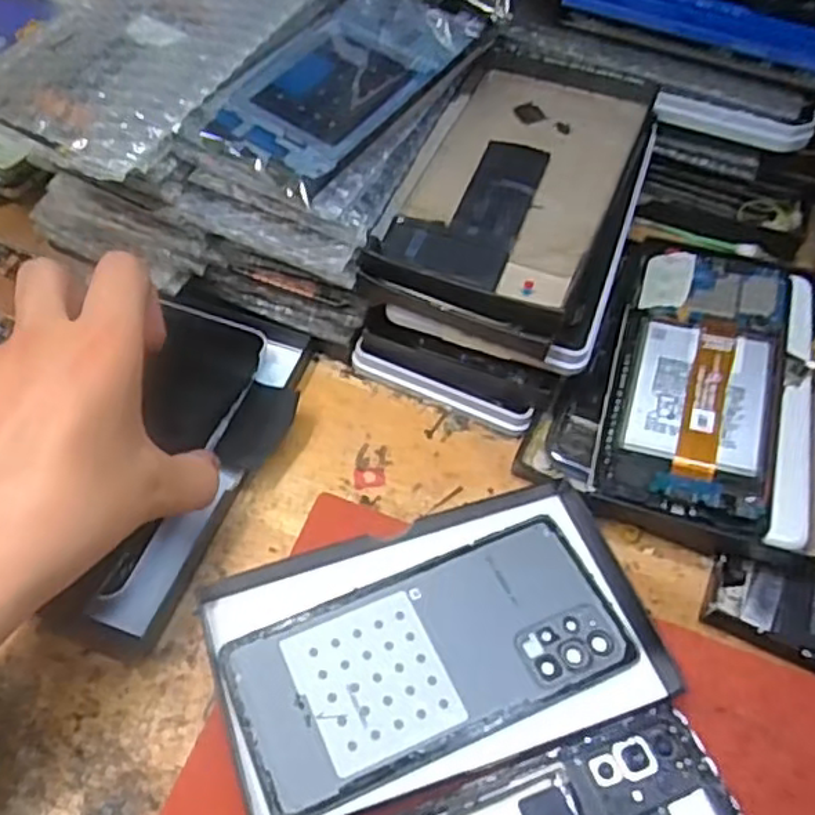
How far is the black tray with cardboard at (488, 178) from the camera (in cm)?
39.9
